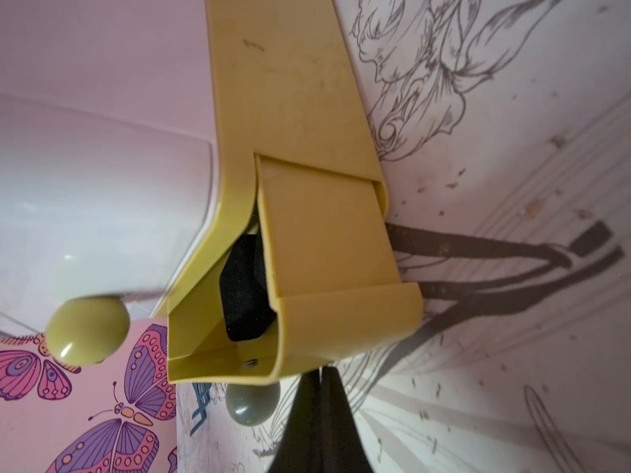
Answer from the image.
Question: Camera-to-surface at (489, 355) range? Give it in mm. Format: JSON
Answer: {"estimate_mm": 85}

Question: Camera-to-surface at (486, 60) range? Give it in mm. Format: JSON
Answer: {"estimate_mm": 87}

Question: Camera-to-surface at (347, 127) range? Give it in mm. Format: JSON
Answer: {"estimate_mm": 113}

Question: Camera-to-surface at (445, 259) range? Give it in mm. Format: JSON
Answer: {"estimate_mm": 98}

